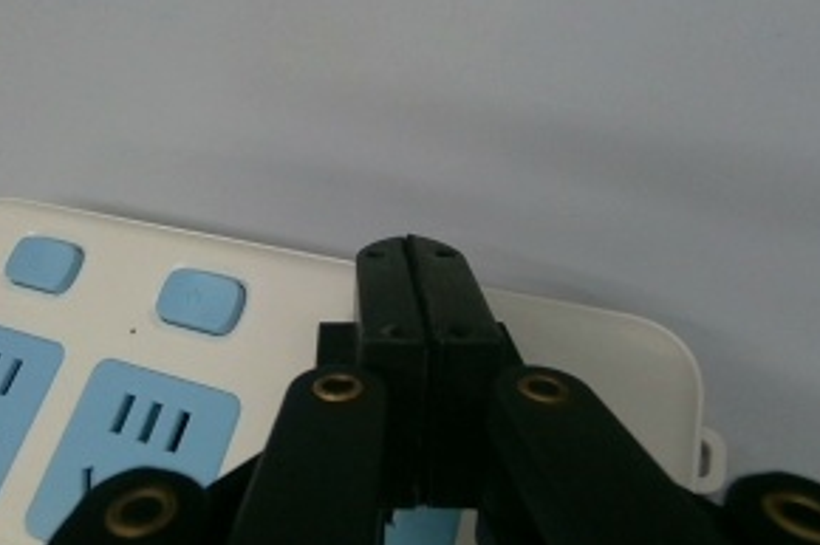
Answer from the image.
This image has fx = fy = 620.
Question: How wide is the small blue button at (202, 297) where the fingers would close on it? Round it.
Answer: About 1 cm

